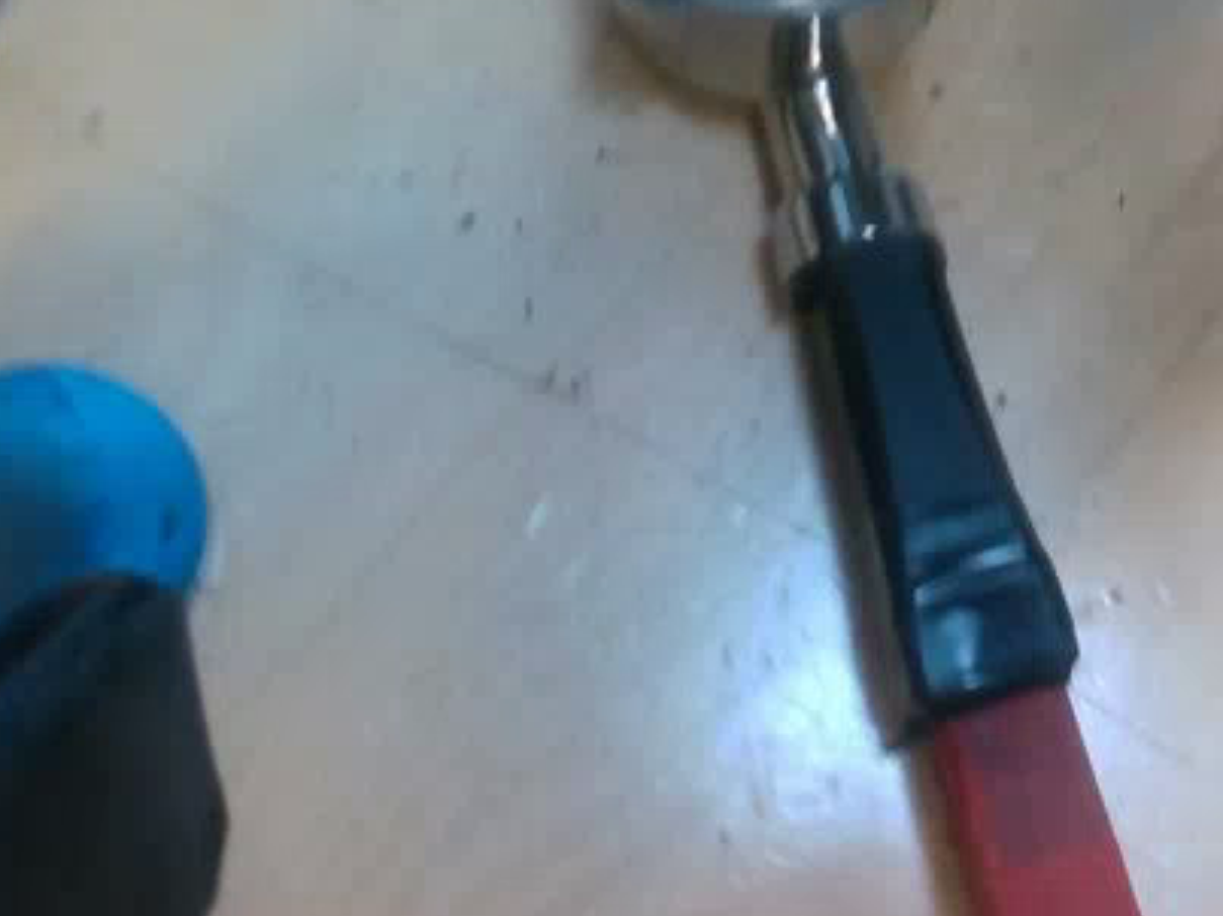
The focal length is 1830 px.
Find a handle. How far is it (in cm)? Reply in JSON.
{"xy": [978, 614], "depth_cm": 26.8}
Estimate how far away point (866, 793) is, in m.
0.281
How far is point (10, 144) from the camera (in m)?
0.301
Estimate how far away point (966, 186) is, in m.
0.312
